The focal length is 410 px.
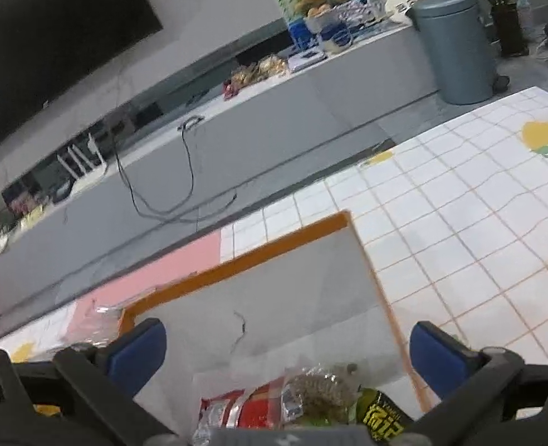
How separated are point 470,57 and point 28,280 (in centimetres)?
208.1

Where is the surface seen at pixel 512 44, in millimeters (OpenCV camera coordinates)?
(986, -750, 1426)

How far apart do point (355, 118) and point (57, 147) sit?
130.9cm

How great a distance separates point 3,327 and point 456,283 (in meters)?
2.132

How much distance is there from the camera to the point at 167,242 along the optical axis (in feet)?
5.132

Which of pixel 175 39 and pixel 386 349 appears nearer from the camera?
pixel 386 349

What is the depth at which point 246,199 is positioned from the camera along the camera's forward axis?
1.536 metres

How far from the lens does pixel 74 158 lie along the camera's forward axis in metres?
1.685

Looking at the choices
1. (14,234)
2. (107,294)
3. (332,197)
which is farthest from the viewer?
(14,234)

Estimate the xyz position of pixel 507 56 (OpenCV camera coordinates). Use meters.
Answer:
(0.978, -0.712, 1.474)

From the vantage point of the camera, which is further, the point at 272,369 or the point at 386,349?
the point at 272,369

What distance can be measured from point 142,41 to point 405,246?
1500 mm

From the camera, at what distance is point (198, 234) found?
1489 millimetres

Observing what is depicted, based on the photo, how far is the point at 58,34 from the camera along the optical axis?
4.490ft

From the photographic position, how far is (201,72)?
1.647 metres

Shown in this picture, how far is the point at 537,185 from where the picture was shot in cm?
36.6

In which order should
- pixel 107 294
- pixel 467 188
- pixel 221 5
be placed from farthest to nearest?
pixel 221 5 → pixel 107 294 → pixel 467 188

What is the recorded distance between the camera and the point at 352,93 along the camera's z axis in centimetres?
147.5

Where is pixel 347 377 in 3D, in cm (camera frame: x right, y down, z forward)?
(5.7, 12.0, 30.8)

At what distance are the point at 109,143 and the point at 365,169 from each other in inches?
56.72

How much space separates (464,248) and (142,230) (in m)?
1.499

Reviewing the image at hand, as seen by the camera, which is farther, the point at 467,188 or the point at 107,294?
the point at 107,294

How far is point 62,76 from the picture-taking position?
146.4 centimetres
